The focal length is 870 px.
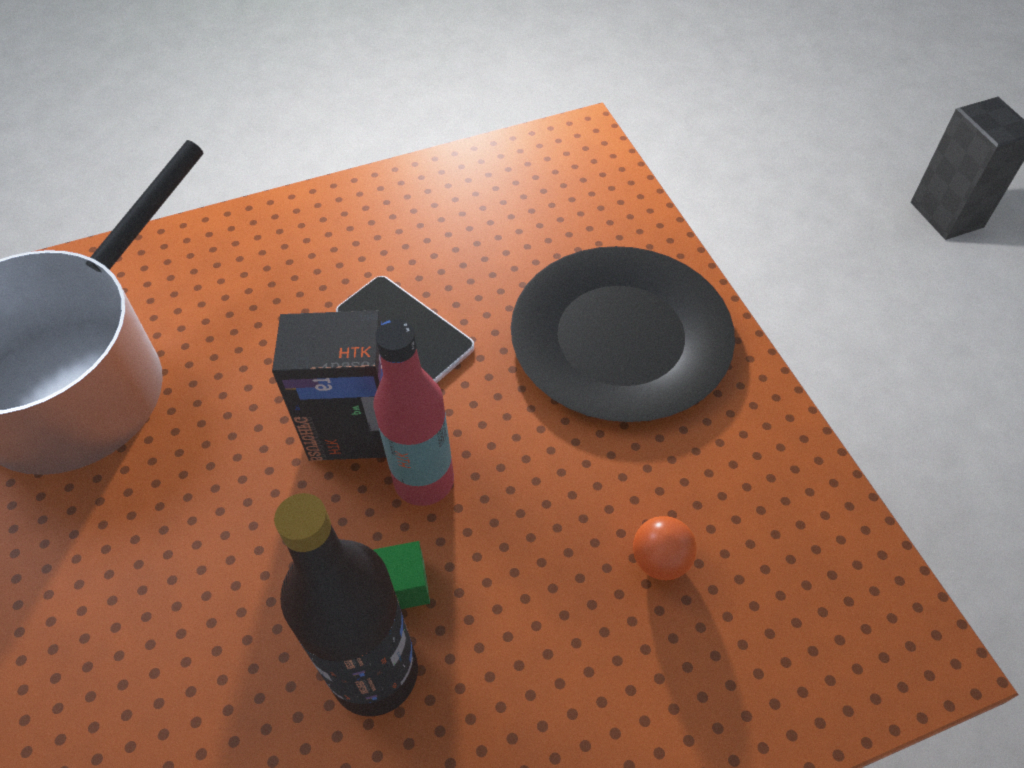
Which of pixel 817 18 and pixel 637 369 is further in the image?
pixel 817 18

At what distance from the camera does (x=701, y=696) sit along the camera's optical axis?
740 mm

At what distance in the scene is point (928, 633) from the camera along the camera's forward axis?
2.520 ft

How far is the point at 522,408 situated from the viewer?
2.984 ft

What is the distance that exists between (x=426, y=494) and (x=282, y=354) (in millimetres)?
190

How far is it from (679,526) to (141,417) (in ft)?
1.81

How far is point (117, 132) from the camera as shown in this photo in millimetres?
2160

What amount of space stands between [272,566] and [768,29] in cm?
213.1

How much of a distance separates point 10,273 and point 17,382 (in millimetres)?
118

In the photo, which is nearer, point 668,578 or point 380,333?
point 380,333

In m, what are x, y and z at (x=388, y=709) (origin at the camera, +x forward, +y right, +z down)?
(0.730, -0.103, 0.273)

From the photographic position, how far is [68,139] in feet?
7.04

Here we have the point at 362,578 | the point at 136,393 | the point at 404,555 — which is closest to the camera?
the point at 362,578

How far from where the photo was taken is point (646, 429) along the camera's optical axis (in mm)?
893

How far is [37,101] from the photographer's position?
2.23m

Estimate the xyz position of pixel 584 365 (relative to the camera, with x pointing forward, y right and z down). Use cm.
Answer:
(93.5, 7.8, -2.0)

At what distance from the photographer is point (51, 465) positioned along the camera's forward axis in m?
0.86
